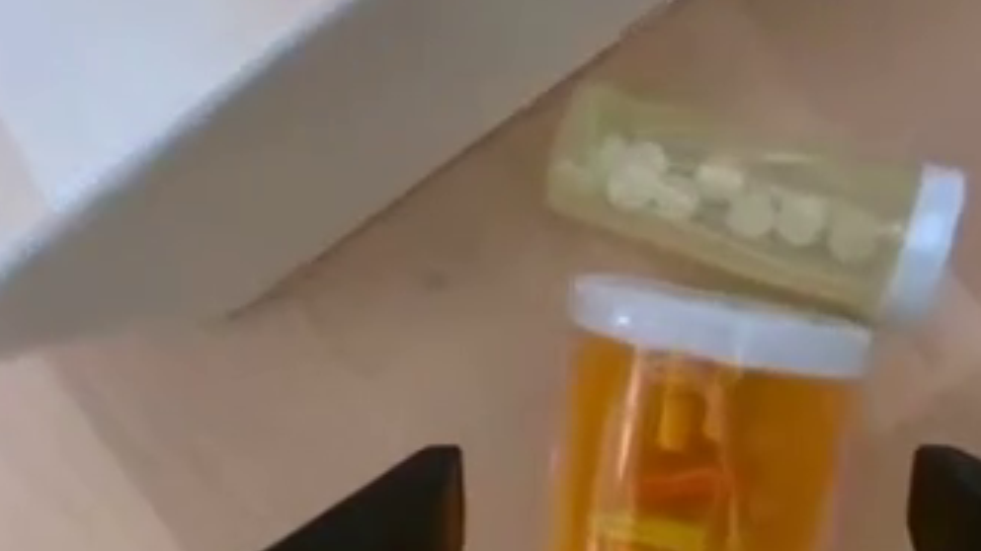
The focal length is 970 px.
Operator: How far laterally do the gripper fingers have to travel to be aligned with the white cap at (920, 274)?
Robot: right 3.5 cm
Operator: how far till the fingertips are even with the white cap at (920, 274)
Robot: 4.1 cm
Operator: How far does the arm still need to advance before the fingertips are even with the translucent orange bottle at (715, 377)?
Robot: 2.1 cm
